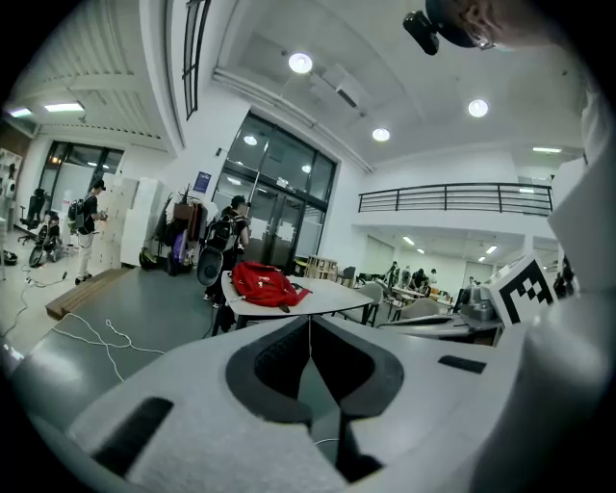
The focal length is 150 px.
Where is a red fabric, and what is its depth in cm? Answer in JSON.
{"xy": [264, 286], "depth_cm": 74.4}
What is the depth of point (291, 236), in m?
4.202
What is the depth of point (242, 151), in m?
3.102
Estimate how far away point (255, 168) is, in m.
3.363
